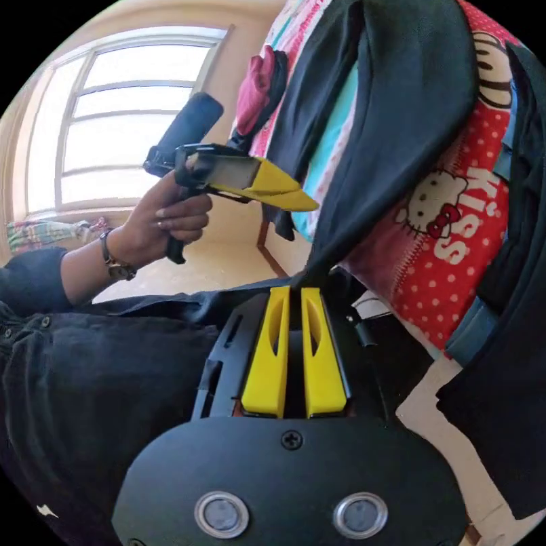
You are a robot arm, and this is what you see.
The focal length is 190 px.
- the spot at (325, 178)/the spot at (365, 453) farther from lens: the spot at (325, 178)
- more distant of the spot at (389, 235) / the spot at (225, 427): the spot at (389, 235)
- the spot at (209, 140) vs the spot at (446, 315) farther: the spot at (209, 140)
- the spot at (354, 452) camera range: 3 cm
